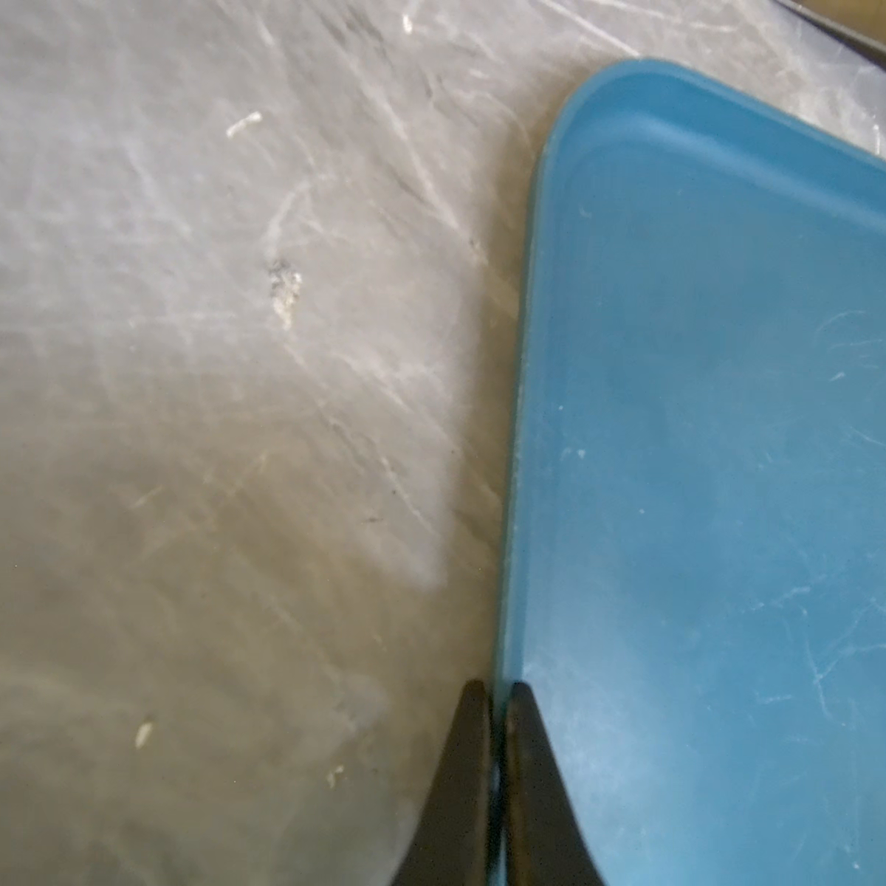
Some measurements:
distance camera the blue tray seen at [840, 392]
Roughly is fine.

About 14 centimetres.

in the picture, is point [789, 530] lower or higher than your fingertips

Higher.

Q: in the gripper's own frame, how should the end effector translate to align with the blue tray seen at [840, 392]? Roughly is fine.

Right 10 centimetres, up 3 centimetres.

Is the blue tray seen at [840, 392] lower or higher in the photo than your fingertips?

Higher.

